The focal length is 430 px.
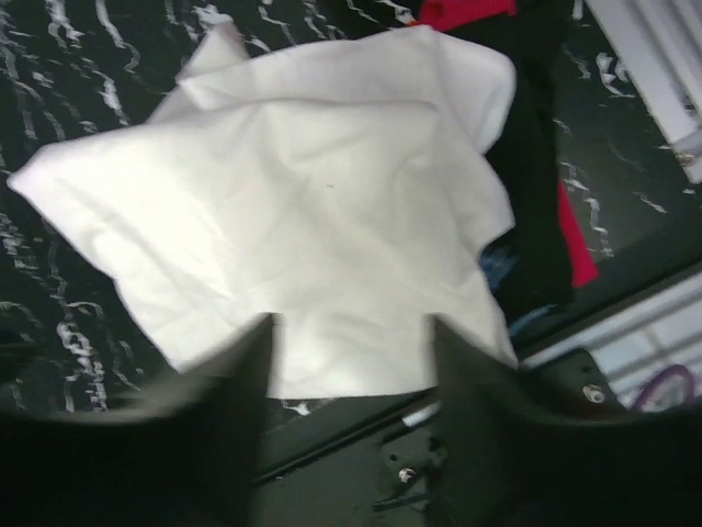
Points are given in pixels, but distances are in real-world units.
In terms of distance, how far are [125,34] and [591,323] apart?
489 millimetres

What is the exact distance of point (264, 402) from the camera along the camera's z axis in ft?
0.41

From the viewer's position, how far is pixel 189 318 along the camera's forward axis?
25.7 centimetres

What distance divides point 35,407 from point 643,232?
0.62 m

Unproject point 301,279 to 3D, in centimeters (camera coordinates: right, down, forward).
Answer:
(-3.0, 0.6, 23.9)

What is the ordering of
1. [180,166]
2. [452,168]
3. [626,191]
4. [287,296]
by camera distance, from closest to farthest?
[452,168], [180,166], [287,296], [626,191]

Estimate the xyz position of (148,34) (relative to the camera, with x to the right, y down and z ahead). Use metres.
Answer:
(-0.191, -0.216, 0.393)

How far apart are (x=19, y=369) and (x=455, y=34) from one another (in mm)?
338

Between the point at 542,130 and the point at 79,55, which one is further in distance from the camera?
the point at 79,55

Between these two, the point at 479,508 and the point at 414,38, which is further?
the point at 414,38

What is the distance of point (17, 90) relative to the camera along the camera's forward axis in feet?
1.40

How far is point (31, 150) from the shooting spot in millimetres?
431

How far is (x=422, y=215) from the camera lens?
0.676 ft

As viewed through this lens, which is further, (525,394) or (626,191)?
(626,191)

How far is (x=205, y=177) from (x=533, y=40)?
21.7 cm

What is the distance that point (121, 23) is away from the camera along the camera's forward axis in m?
0.40

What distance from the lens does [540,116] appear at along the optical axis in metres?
0.28

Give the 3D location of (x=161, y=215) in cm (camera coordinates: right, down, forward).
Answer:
(-10.6, -2.9, 23.4)

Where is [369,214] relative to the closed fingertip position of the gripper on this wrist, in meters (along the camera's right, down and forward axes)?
(0.009, -0.046, 0.065)

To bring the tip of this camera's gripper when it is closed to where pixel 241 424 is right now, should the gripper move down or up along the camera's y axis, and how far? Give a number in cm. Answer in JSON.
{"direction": "down", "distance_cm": 1.8}

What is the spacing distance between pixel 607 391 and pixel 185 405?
365mm

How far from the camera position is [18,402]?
47.3 cm

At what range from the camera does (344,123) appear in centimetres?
19.6

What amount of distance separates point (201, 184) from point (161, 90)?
236mm

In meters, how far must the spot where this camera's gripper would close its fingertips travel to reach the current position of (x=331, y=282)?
0.09

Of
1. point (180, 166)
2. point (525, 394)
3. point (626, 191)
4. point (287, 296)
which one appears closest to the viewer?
point (525, 394)

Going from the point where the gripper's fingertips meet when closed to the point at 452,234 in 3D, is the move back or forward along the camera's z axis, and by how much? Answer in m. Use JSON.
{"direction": "forward", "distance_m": 0.055}
